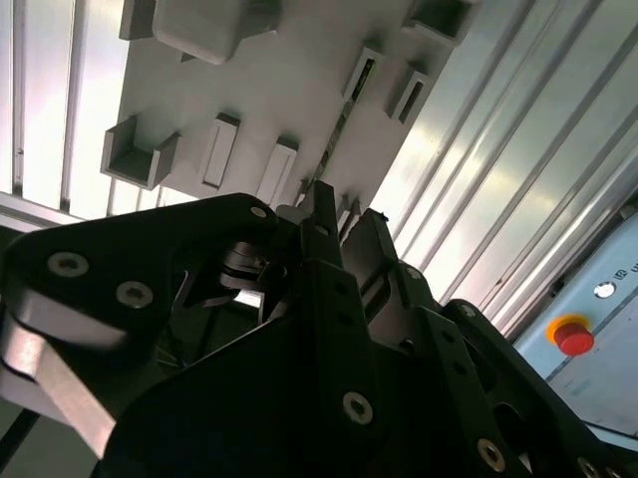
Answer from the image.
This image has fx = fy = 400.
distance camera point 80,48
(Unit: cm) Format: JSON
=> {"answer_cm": 27.7}
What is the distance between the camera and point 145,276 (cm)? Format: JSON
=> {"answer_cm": 7.6}
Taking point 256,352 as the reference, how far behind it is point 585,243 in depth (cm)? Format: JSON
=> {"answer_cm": 27.3}
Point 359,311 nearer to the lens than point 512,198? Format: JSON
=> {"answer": true}
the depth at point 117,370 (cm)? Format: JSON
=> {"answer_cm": 6.8}
